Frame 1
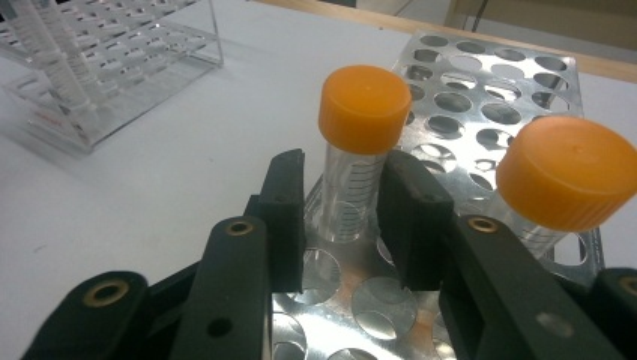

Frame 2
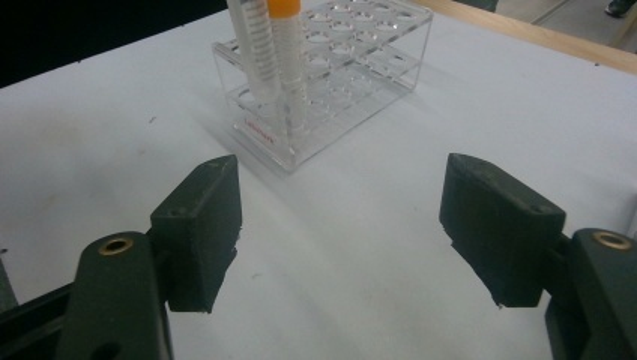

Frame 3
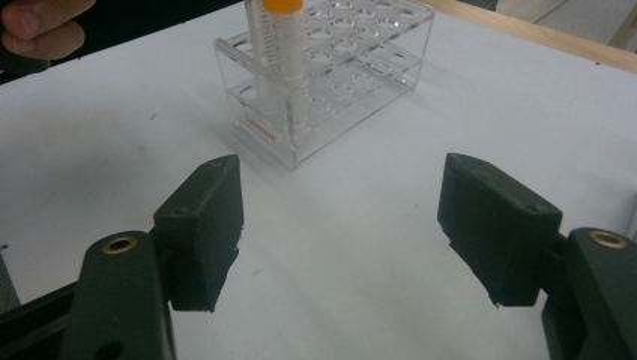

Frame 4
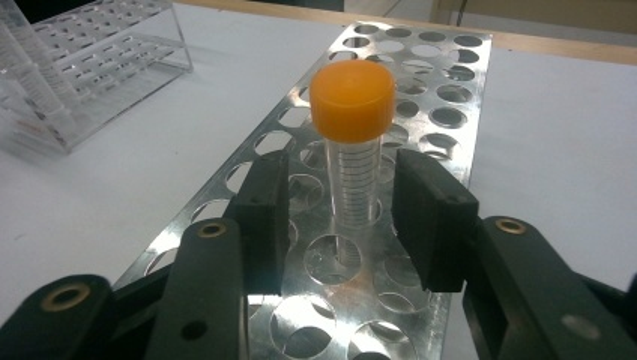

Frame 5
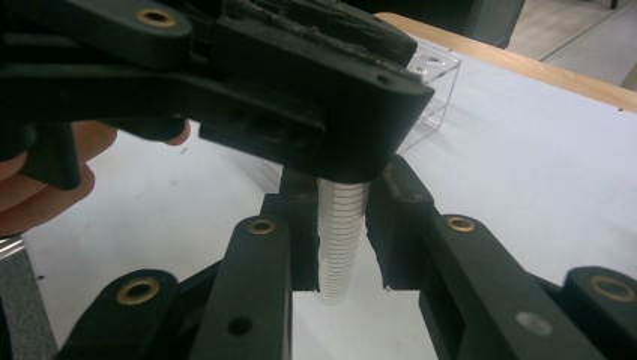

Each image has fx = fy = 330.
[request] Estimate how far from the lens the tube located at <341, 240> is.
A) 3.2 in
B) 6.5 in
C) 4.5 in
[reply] C
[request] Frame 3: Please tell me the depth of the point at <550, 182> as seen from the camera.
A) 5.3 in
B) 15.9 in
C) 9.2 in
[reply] C
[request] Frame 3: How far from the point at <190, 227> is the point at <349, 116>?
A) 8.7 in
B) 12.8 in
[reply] A
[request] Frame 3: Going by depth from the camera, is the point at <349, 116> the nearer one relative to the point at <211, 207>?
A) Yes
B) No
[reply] B
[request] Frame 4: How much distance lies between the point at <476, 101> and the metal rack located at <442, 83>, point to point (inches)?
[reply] 0.9 in
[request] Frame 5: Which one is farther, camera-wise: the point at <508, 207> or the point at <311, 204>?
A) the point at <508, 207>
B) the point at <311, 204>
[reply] A
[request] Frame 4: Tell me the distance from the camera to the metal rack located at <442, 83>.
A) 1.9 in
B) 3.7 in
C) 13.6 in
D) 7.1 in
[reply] D
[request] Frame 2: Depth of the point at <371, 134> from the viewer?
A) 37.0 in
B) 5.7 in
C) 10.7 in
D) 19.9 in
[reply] C
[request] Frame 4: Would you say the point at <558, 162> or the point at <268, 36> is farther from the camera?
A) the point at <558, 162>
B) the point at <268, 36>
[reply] B
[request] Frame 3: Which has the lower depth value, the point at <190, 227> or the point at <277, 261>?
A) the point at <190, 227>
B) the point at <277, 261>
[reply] A
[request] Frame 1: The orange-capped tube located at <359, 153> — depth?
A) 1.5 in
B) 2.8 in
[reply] B
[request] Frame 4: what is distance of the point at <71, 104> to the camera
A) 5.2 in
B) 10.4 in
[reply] B
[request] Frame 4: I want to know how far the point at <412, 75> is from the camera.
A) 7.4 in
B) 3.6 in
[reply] A
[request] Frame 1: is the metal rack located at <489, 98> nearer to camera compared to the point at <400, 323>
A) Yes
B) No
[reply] B
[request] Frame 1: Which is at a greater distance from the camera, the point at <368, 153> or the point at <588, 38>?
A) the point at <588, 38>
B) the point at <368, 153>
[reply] A
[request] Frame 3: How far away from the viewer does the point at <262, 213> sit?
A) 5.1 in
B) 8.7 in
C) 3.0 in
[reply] B
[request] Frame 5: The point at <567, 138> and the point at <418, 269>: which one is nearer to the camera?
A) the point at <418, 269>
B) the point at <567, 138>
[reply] A
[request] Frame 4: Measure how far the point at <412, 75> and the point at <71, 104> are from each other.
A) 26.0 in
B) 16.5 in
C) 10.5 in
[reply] C
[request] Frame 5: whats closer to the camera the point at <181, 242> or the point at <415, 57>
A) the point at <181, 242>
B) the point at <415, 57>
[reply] A
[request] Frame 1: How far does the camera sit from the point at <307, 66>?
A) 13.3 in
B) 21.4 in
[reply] A
